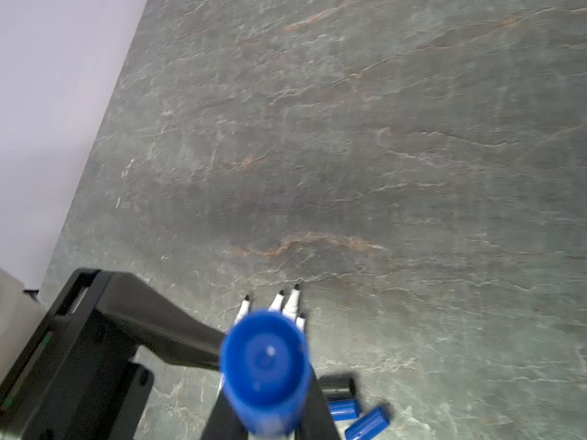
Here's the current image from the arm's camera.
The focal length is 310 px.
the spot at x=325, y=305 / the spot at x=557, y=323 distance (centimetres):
15.8
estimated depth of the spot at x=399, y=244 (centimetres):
27.2
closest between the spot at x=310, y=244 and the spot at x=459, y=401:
spot at x=459, y=401
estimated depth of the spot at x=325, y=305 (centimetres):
29.4
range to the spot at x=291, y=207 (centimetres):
33.1
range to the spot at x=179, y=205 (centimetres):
42.2
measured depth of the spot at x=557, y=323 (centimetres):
21.6
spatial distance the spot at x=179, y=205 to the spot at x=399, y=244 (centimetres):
29.0
